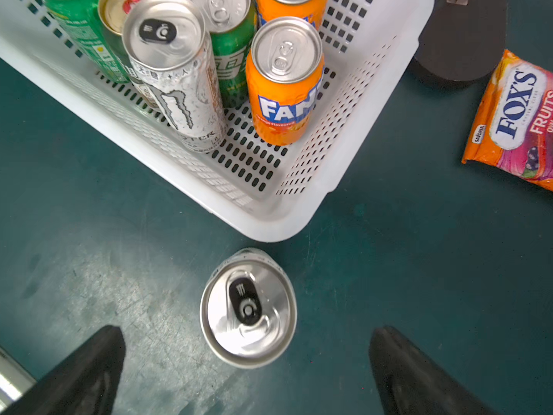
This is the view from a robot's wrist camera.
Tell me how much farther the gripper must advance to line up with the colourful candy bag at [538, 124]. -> approx. 22.8 centimetres
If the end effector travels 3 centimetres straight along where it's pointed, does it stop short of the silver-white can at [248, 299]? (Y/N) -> Y
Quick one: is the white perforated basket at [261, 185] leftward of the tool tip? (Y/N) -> N
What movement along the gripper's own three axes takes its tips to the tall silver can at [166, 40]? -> 5.1 centimetres to the left, 9.7 centimetres up, 13.0 centimetres forward
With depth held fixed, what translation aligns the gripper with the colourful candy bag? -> 32.6 centimetres to the right, 2.6 centimetres up
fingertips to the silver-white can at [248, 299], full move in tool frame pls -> 0.3 centimetres to the right, 2.6 centimetres down, 4.4 centimetres forward
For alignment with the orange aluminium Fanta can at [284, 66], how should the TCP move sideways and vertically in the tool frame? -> 3.1 centimetres to the right, 8.2 centimetres up
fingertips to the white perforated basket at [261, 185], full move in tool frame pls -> 2.2 centimetres to the right, 4.0 centimetres down, 22.0 centimetres forward
